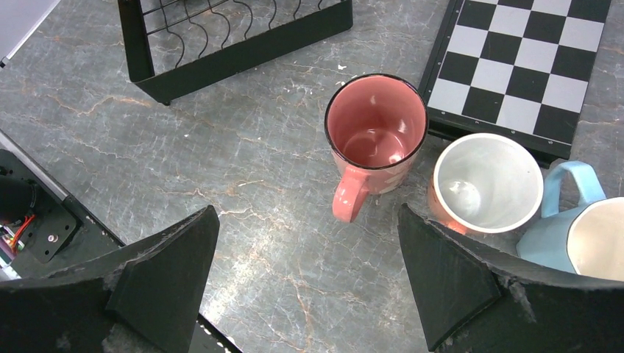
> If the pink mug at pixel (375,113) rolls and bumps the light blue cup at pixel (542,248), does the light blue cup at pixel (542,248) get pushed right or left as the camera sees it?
right
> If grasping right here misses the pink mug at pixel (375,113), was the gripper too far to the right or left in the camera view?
left
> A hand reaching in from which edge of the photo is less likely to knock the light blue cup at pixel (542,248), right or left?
left
